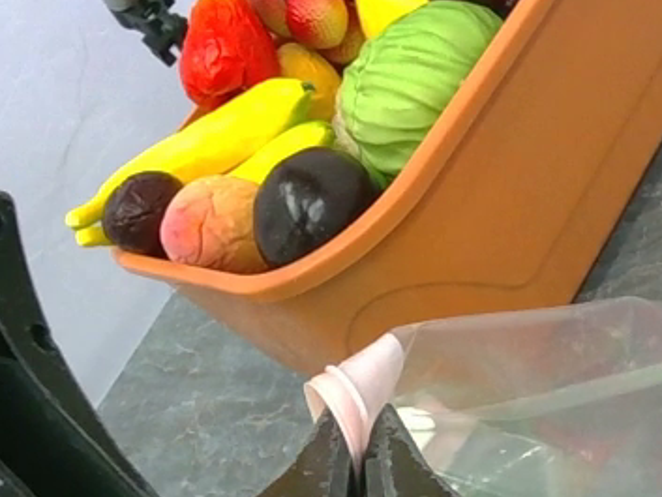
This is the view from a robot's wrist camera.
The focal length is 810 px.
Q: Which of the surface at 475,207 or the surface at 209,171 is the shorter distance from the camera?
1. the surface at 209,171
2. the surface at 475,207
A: 2
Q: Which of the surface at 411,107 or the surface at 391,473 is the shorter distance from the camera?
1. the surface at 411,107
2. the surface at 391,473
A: 2
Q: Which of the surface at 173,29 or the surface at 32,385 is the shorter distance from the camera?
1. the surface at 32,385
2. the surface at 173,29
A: 1
